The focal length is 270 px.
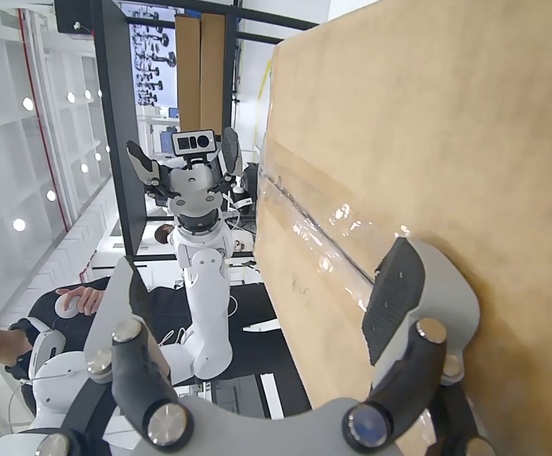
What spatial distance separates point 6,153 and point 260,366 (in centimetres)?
501.6

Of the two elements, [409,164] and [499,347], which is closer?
[499,347]

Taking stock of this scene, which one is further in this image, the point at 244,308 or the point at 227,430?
the point at 244,308

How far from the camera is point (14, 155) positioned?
12.651 feet

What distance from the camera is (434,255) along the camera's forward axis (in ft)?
0.28

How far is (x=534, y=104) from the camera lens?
69mm

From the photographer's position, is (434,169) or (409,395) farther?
(434,169)

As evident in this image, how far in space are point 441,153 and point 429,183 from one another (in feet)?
0.04

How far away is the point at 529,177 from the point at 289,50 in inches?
8.23

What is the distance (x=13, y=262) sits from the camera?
3.84m

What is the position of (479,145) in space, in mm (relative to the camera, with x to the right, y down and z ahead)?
(66, -26, 85)

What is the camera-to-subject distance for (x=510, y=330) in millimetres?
77

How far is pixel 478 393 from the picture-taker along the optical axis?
0.08 metres

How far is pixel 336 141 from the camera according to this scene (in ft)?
0.53

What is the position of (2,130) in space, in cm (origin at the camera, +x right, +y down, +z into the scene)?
(-391.8, -138.4, 363.6)

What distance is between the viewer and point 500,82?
3.04 inches

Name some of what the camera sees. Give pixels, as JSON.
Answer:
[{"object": "tape", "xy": [319, 247]}]

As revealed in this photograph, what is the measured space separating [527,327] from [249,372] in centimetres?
100.2
